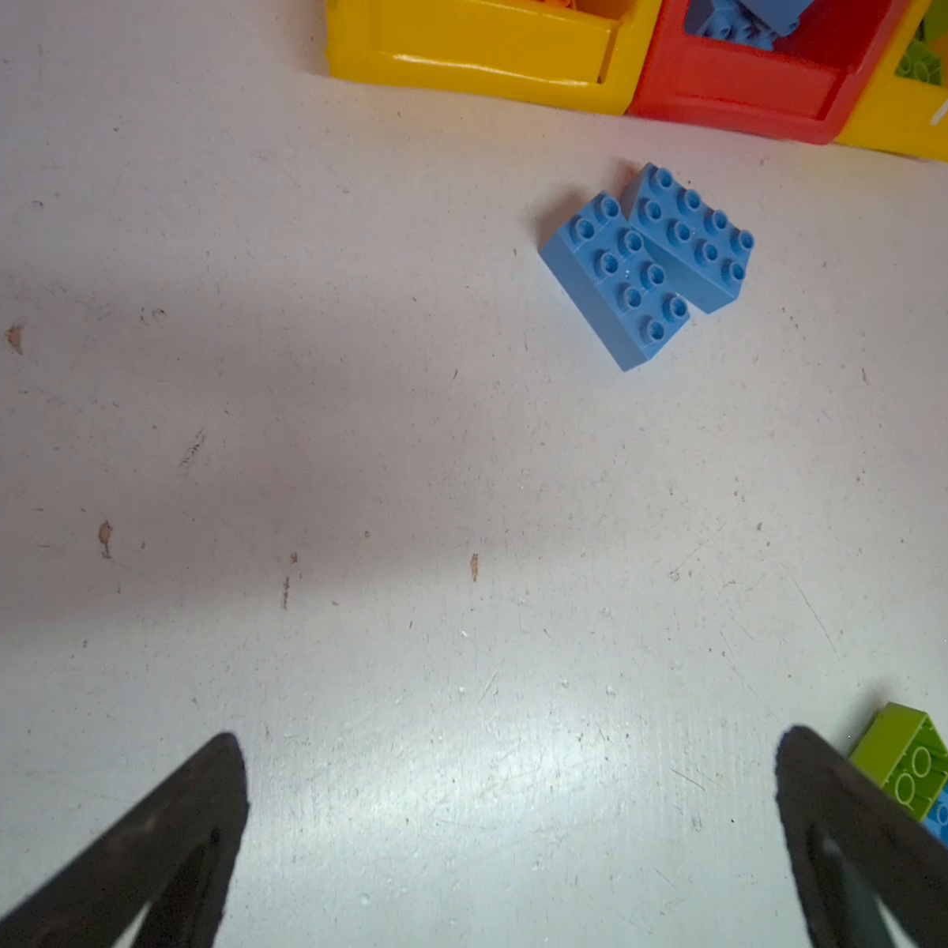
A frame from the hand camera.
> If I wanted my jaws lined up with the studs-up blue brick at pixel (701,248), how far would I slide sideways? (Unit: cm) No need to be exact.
Best guess: 9cm to the right.
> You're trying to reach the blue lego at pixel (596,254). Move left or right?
The answer is right.
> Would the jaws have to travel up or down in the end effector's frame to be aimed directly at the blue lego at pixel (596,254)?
The gripper should go up.
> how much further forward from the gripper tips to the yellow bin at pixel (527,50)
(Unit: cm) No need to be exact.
Still 18cm.
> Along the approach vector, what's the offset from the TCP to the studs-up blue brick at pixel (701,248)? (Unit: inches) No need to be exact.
Close to 7in.
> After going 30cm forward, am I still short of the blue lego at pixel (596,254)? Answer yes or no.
No
